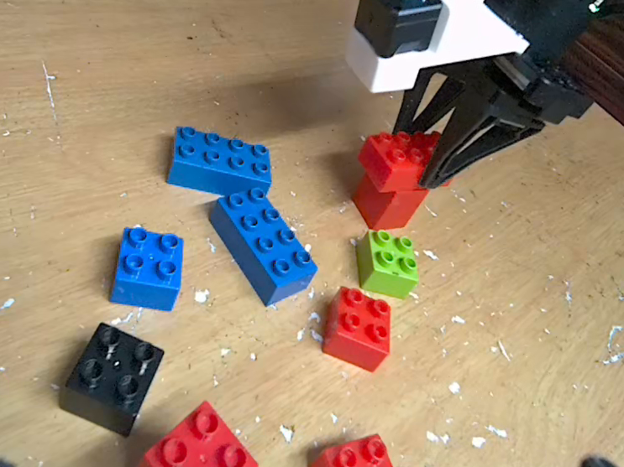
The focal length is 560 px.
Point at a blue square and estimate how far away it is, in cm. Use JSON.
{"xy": [149, 252], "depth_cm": 28.1}
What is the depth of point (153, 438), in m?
0.243
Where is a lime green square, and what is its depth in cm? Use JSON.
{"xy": [385, 252], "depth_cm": 34.4}
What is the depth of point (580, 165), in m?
0.584
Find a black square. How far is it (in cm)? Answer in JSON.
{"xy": [110, 378], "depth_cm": 23.2}
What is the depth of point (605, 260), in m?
0.477
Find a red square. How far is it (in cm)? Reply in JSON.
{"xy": [362, 315], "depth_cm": 30.8}
